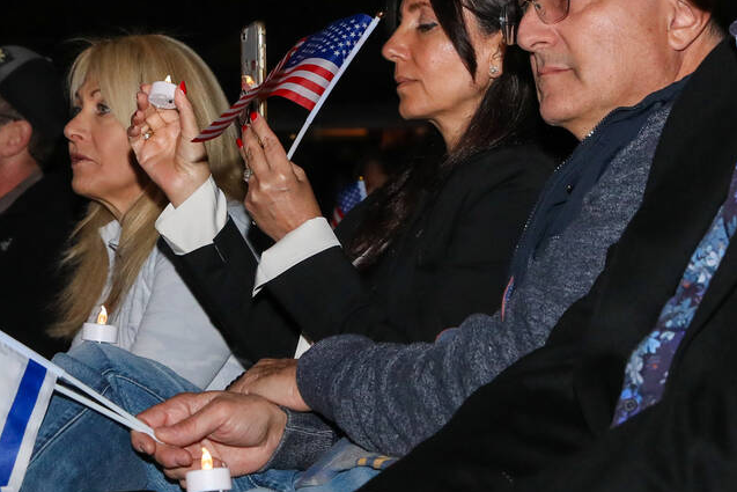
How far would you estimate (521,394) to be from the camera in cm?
228

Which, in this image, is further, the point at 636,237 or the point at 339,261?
the point at 339,261

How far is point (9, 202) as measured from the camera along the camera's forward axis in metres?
5.47

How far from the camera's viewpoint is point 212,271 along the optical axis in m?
3.58

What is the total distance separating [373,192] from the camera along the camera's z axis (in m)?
4.15

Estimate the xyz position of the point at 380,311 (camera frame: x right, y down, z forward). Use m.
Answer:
(0.02, 0.15, 3.18)

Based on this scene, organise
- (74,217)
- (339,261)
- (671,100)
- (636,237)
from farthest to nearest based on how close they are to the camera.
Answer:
(74,217) > (339,261) > (671,100) > (636,237)

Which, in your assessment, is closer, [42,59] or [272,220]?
[272,220]

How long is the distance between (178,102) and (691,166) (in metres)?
1.85

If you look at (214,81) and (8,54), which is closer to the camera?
(214,81)

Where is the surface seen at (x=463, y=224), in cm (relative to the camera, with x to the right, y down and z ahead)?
(22, -5, 337)

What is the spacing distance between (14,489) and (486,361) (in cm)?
101

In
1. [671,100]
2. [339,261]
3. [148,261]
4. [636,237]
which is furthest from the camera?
[148,261]

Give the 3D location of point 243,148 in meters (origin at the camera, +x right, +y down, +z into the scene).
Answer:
(-0.32, -0.25, 3.61)

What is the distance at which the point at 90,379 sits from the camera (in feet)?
10.1

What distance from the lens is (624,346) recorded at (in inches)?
81.6

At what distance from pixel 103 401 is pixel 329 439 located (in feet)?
1.70

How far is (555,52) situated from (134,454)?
128 centimetres

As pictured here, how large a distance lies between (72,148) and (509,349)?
7.97 feet

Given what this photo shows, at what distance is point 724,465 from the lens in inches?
66.6

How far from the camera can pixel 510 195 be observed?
339 cm

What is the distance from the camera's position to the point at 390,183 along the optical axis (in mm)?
3985

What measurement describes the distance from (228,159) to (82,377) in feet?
5.11
